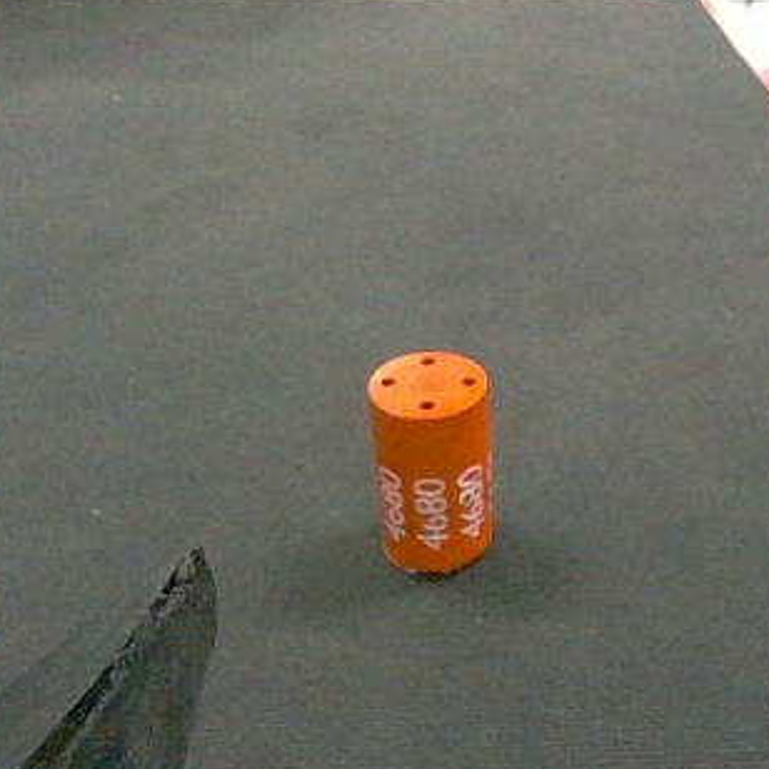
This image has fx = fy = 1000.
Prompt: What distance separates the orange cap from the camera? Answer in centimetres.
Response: 36.4

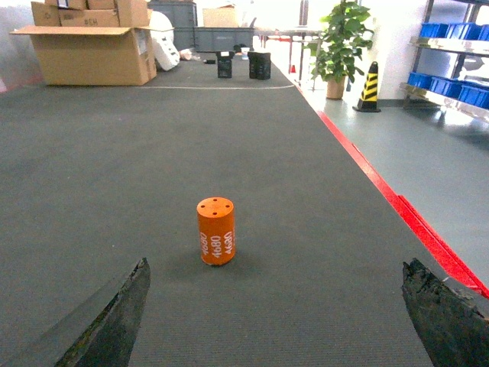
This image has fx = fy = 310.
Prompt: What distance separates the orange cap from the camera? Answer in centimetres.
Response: 36.7

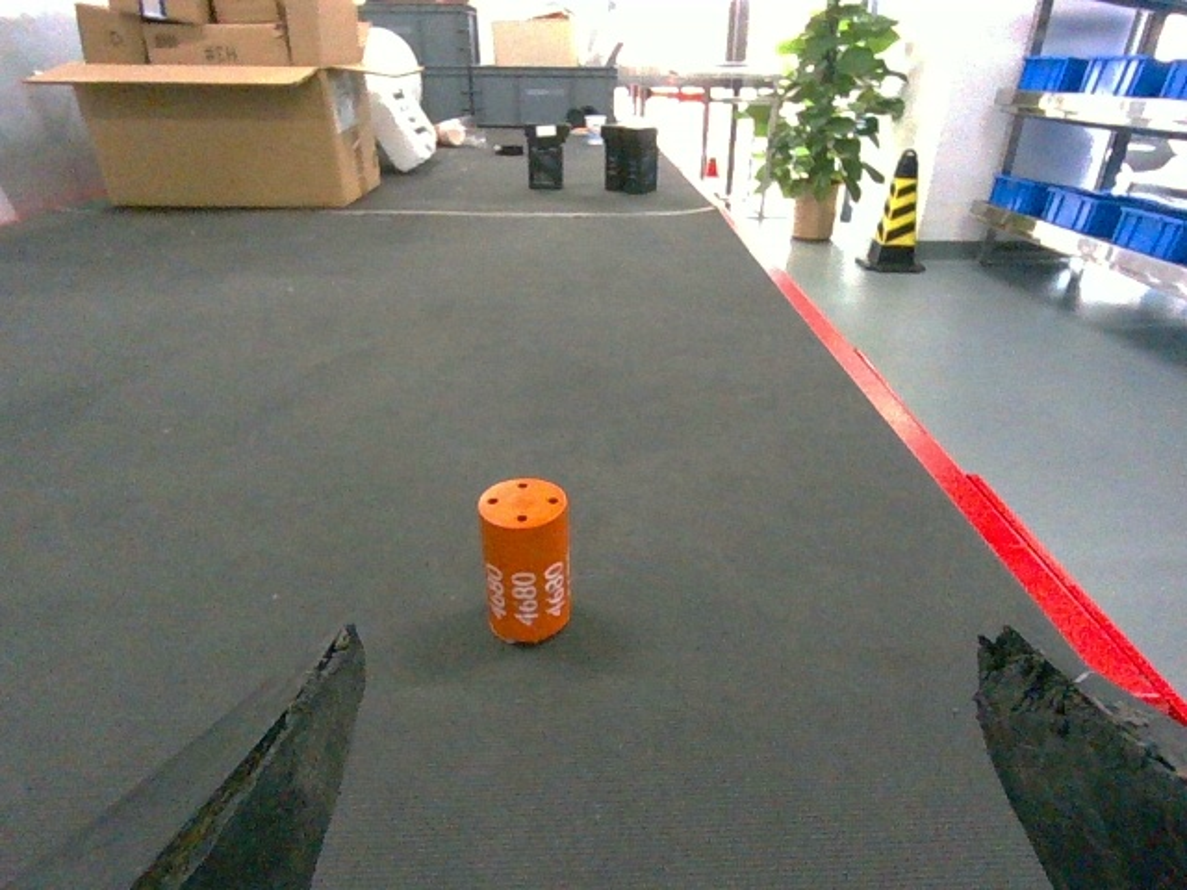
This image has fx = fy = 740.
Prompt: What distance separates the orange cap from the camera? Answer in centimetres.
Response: 36.6

